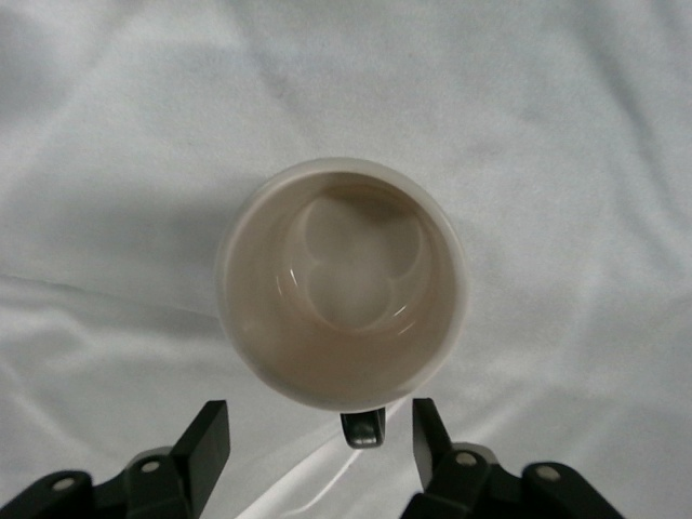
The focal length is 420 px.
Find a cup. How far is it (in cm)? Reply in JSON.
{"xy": [342, 278], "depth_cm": 22.3}
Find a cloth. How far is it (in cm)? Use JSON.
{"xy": [539, 116], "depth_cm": 21.5}
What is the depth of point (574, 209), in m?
0.22
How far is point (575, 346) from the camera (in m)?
0.23
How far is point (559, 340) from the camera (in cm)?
22.8
